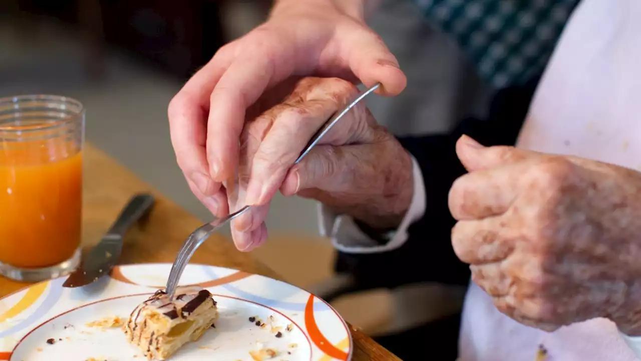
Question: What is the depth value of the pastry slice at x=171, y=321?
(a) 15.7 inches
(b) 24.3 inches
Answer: b

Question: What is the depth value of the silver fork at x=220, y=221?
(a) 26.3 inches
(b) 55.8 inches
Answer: a

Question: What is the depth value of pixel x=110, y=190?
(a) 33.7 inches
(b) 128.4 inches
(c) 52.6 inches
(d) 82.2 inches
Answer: a

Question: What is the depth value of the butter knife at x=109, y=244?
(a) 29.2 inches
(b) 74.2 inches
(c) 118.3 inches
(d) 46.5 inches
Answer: a

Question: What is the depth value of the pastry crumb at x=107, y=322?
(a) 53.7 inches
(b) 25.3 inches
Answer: b

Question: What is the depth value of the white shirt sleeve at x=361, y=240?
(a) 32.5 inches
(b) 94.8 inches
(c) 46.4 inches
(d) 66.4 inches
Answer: a

